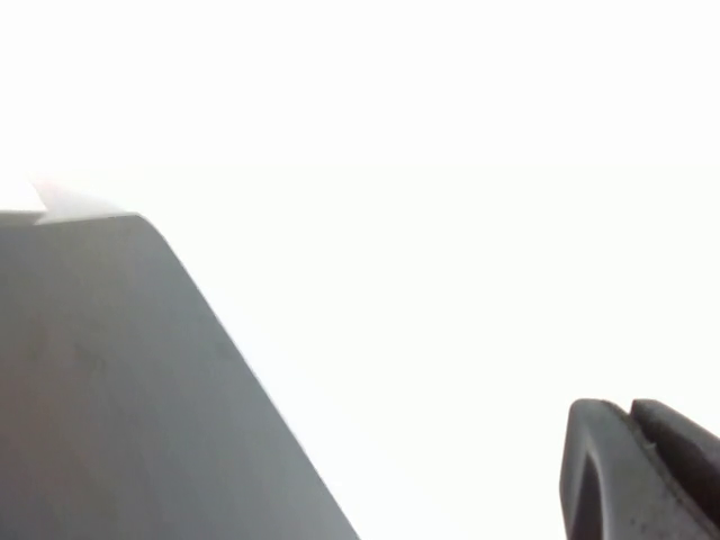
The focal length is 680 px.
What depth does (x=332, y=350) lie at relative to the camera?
626 millimetres

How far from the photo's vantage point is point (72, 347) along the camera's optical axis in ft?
1.22

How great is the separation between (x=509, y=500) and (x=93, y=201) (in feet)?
1.50

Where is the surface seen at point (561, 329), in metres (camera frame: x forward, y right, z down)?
(0.619, 0.180, 0.047)

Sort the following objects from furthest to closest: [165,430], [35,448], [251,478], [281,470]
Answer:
[281,470] → [251,478] → [165,430] → [35,448]

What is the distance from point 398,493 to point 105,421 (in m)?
0.36

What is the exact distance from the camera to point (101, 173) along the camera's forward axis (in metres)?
0.60

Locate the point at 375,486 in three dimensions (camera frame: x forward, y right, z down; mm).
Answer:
(648, 12, 198)

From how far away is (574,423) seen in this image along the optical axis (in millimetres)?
105

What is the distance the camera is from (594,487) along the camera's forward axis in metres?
0.09

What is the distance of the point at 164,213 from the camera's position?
607mm

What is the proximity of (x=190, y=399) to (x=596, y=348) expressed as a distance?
0.36 metres

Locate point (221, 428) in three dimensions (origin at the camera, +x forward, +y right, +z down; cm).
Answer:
(49.1, -10.1, 10.8)

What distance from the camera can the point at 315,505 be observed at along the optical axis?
586 mm

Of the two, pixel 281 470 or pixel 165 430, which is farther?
pixel 281 470

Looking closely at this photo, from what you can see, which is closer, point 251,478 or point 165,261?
point 251,478

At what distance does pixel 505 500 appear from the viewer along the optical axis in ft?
2.13

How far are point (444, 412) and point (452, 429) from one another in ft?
0.06

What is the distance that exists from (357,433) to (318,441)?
0.04 m

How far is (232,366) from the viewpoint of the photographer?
1.946ft

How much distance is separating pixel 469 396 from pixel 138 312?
1.015 ft

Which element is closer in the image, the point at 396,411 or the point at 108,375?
the point at 108,375

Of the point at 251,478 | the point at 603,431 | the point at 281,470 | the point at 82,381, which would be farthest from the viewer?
the point at 281,470
